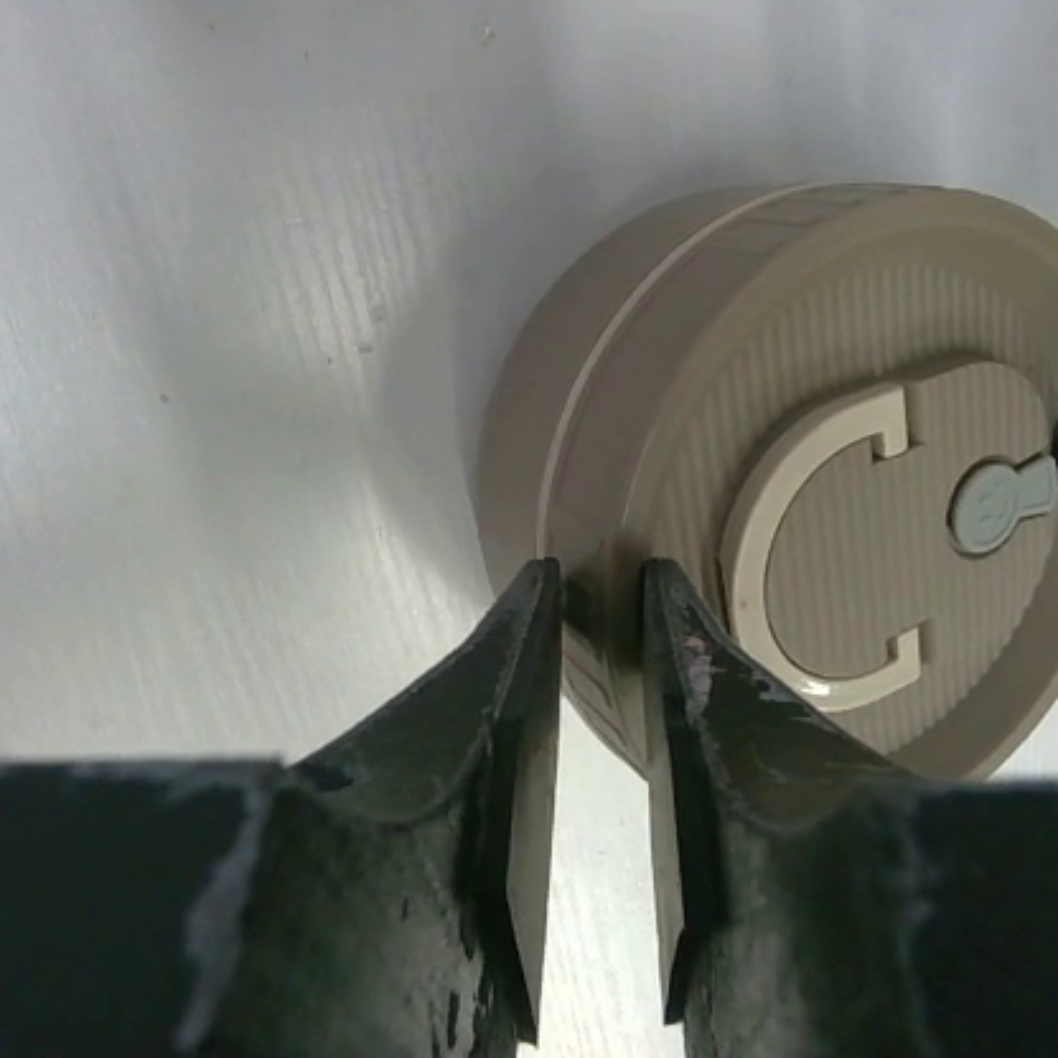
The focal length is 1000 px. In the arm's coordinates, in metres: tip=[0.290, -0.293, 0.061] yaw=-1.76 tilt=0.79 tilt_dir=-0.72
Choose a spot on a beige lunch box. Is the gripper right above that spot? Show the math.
Beige lunch box: at (853, 303)
Where the gripper would land: (597, 581)
Gap right in the picture ≈ 0.039 m
Gap up in the picture ≈ 0.040 m
Picture right, in the arm's axes = (cos(yaw), sin(yaw)) = (cos(-1.76), sin(-1.76)) = (-0.188, -0.982)
Picture up, in the arm's axes = (-sin(yaw), cos(yaw)) = (0.982, -0.188)
Move = gap right · picture right + gap up · picture up = 0.039 · (-0.188, -0.982) + 0.040 · (0.982, -0.188) = (0.032, -0.046) m
New position = tip + move = (0.290, -0.293) + (0.032, -0.046) = (0.322, -0.339) m
Distance to move = √(0.032² + (-0.046)²) = 0.056 m
Lined up (within 0.02 m)? 0.056 ≥ 0.02, so no
